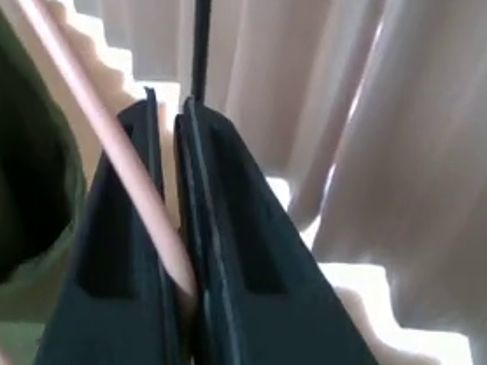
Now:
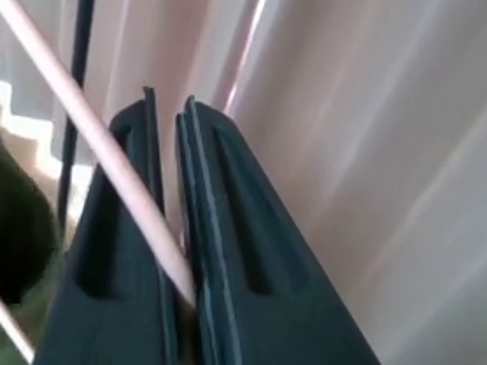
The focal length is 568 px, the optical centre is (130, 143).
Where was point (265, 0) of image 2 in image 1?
out of view
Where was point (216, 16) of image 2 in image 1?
out of view
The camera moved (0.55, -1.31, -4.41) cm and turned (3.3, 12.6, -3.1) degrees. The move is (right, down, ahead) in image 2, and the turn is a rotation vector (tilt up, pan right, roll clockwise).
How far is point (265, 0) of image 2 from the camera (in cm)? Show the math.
Same point in image 1: out of view, so can't triangulate
Estimated depth: about 75.5 cm
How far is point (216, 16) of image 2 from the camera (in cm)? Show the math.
Same point in image 1: out of view, so can't triangulate
Estimated depth: about 78.7 cm
